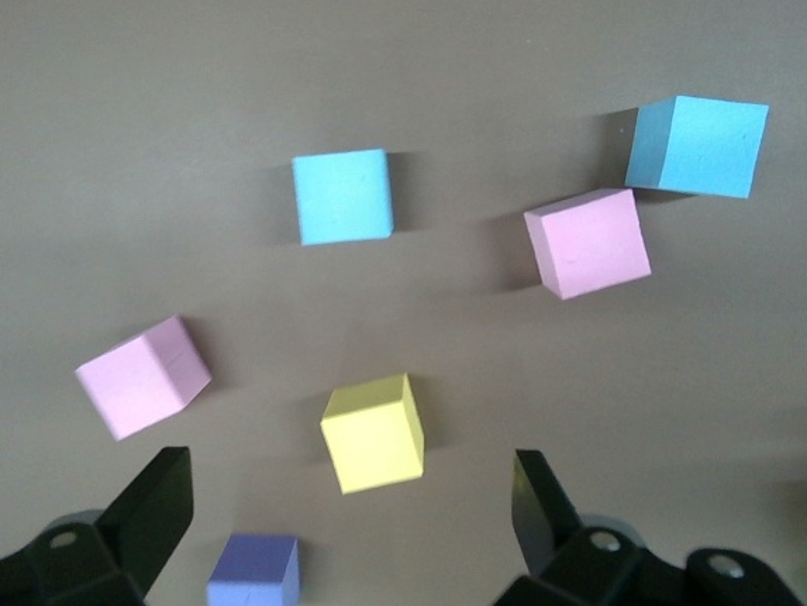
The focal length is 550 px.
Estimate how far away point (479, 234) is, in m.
0.43
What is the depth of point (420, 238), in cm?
43.2
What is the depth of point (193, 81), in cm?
41.8
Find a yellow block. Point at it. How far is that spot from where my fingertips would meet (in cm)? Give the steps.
Where the fingertips would meet: at (351, 480), depth ≈ 16.4 cm
Yellow block: at (371, 431), depth ≈ 39.8 cm
Ahead = object depth − fingertip depth = 39.8 − 16.4 = 23.4 cm
Right of the fingertips ≈ -0.1 cm
Down from the fingertips ≈ 5.3 cm
Distance = √(ahead² + right² + down²) = √(23.4² + (-0.1)² + 5.3²) = 24.0 cm
